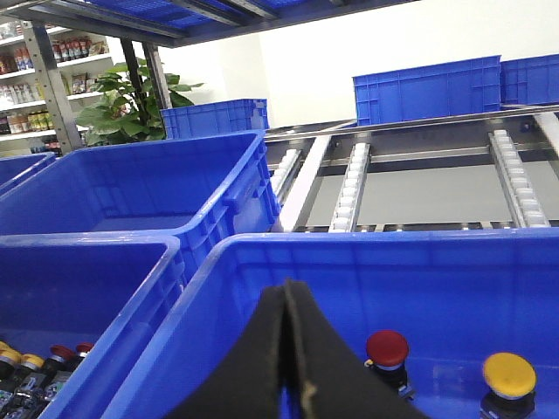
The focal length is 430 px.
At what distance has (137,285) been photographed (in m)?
0.53

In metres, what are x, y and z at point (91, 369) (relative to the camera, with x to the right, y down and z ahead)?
(-0.143, 0.131, 0.335)

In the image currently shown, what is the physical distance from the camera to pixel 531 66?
153.8cm

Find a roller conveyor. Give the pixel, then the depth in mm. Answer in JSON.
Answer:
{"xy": [511, 175], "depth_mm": 793}

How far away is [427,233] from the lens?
1.307 feet

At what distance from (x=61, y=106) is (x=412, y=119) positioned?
3.877 feet

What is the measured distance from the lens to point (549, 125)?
889mm

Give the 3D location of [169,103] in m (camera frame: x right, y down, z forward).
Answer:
(-0.537, -0.482, 2.162)

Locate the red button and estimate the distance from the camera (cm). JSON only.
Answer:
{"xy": [386, 348], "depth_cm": 39.9}

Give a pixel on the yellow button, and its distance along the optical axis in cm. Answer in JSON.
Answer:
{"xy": [508, 374], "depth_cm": 35.0}

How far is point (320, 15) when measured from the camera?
1.94m

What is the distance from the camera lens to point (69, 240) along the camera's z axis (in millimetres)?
540

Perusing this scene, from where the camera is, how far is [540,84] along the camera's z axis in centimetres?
153.8

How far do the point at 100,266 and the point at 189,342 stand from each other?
0.22 meters

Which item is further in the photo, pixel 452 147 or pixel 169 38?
pixel 169 38

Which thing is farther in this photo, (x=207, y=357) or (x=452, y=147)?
(x=452, y=147)

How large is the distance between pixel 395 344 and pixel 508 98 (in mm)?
1482

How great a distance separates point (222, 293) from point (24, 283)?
0.33 metres

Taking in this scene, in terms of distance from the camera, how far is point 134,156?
0.85 meters

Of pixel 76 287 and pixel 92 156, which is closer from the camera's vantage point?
pixel 76 287
